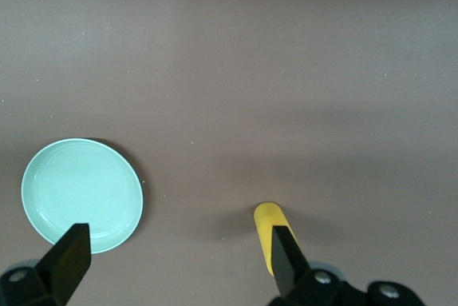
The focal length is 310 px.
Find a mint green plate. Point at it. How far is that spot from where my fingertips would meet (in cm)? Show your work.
Where the fingertips would meet: at (184, 232), depth ≈ 16.4 cm
Mint green plate: at (77, 181), depth ≈ 51.1 cm
Forward = object depth - fingertip depth = 51.1 - 16.4 = 34.7 cm
Right of the fingertips ≈ -20.0 cm
Down from the fingertips ≈ 4.3 cm
Distance = √(forward² + right² + down²) = √(34.7² + (-20.0)² + 4.3²) = 40.3 cm
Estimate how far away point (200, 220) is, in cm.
52.4
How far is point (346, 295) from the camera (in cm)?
10.0
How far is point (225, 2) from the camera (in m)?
0.462
